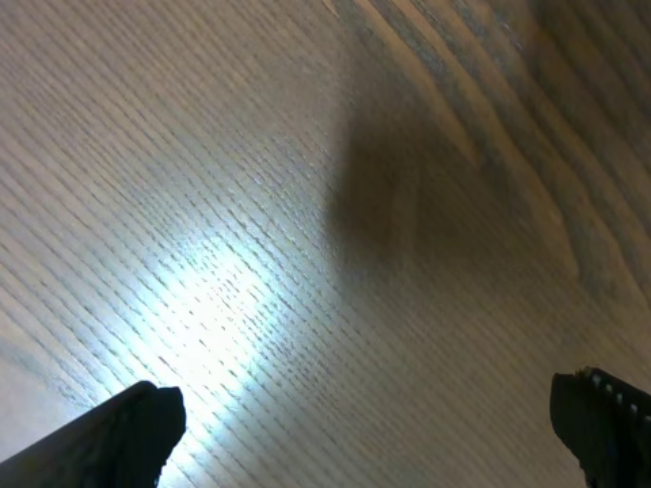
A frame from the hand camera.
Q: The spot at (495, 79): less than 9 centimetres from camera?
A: No.
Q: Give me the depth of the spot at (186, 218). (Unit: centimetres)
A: 17.7
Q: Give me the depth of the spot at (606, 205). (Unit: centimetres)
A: 16.1
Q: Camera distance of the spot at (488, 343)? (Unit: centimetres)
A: 17.5
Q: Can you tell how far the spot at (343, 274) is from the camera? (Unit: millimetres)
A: 175
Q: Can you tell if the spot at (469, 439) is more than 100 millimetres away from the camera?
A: Yes.
